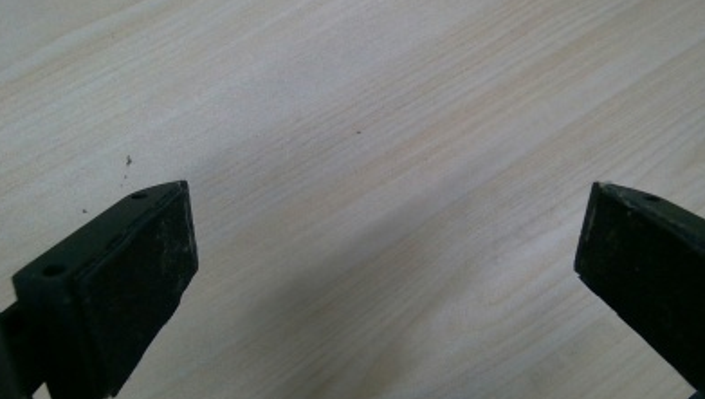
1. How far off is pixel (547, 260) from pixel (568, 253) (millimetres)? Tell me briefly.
9 mm or so.
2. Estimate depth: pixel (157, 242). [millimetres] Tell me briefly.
75 mm from the camera.
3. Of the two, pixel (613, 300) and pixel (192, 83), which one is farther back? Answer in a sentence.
My answer is pixel (192, 83).
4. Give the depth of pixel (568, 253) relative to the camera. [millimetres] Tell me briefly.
147 mm from the camera.
